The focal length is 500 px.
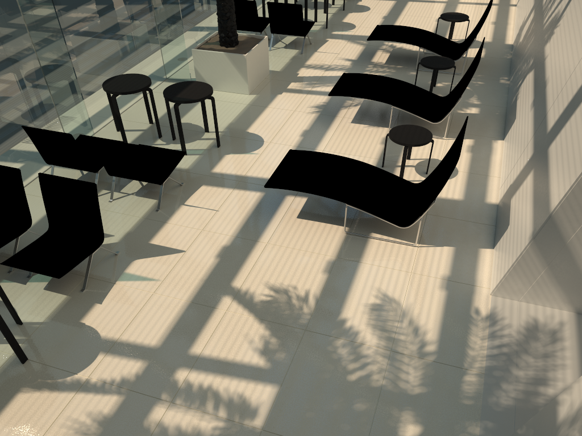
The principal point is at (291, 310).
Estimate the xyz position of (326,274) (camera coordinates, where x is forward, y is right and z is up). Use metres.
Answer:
(5.27, 0.38, 0.38)

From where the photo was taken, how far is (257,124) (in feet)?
25.5

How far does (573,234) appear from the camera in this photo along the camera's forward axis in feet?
14.0

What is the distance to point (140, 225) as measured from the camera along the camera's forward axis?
5928 mm

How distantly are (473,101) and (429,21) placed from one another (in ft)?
14.2

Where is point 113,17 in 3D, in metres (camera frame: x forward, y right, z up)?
(7.43, -2.66, 4.39)

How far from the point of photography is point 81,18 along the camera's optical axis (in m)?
6.85

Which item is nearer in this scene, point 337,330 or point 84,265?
point 337,330

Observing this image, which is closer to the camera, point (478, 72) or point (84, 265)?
point (84, 265)

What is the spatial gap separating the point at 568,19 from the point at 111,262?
21.1 ft

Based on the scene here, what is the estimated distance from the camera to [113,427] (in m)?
4.00

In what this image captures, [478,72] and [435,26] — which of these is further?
[435,26]

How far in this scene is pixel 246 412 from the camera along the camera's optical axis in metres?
4.09

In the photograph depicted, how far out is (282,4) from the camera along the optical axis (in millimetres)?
9394

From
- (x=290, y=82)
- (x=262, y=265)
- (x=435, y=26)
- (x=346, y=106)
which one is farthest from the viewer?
(x=435, y=26)

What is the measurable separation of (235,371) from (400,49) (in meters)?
8.57

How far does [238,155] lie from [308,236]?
2.13m

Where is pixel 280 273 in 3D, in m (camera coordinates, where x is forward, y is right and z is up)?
(5.28, -0.11, 0.39)

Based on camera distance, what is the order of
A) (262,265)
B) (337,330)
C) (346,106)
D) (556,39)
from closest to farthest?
(337,330)
(262,265)
(556,39)
(346,106)

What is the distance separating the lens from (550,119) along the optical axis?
534 cm

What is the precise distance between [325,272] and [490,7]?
6.17 meters

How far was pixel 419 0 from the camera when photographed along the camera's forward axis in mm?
12488

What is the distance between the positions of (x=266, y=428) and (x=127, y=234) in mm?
3108
